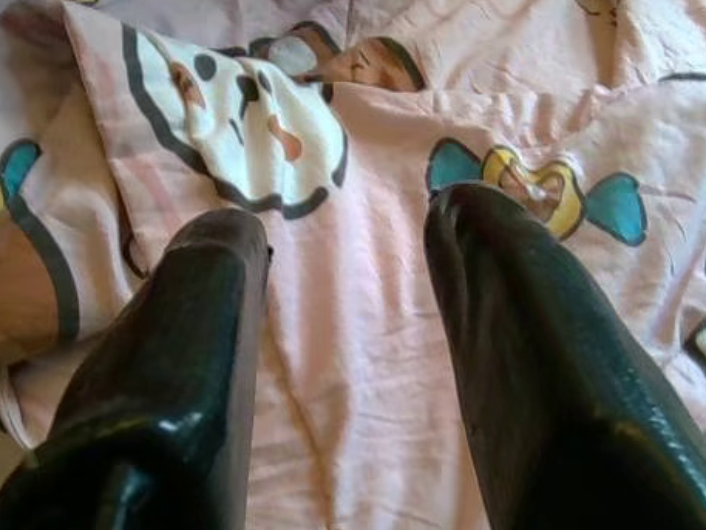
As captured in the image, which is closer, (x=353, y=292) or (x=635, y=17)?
(x=353, y=292)

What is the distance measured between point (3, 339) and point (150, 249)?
0.270 feet

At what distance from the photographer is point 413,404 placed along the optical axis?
1.065ft

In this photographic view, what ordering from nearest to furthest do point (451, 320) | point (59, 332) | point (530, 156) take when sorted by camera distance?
point (451, 320) → point (59, 332) → point (530, 156)

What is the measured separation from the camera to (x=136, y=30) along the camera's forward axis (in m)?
0.353

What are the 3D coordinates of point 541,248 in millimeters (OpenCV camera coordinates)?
(23, -2, 75)

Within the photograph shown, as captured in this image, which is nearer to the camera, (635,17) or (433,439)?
(433,439)

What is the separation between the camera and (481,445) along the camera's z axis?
8.5cm

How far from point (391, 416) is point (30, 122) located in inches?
9.79

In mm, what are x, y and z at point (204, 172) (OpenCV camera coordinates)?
(-82, -50, 337)

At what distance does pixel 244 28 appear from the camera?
0.506 meters

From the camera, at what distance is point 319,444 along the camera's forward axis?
30.5 centimetres

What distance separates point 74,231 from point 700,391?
347 millimetres

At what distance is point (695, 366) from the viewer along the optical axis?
34.9 centimetres

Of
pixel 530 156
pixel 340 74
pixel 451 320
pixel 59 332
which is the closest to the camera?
pixel 451 320

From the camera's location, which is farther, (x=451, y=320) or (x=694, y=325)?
(x=694, y=325)

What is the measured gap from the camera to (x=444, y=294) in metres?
0.095

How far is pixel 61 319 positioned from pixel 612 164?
13.19 inches

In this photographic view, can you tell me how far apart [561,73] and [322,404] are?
0.344 meters

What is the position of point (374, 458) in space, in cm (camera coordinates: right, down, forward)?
(1.0, 9.8, 30.6)

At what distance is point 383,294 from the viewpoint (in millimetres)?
349

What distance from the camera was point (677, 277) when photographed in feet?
1.206

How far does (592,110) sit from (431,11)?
18.6 cm
